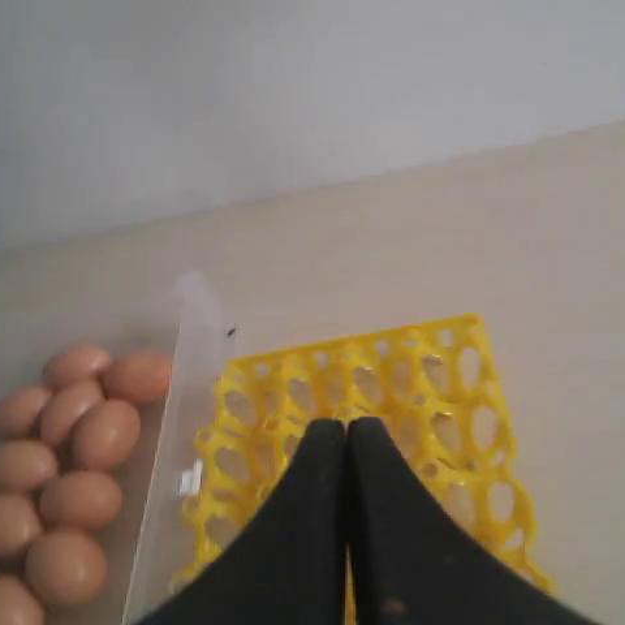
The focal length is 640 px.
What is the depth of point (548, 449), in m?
0.399
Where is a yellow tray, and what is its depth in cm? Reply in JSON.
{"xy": [456, 379], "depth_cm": 41.9}
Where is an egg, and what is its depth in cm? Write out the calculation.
Pixel: (78, 500)
Edges: (42, 494), (119, 505)
Span in pixels = √((119 - 42)² + (505 - 494)²) = 78 px
Actual span ≈ 4.9 cm
Distance from the camera = focal length × actual span / span in pixels = 640 × 4.9 / 78 = 40.2 cm
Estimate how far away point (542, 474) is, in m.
0.390
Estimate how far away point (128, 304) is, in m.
0.619
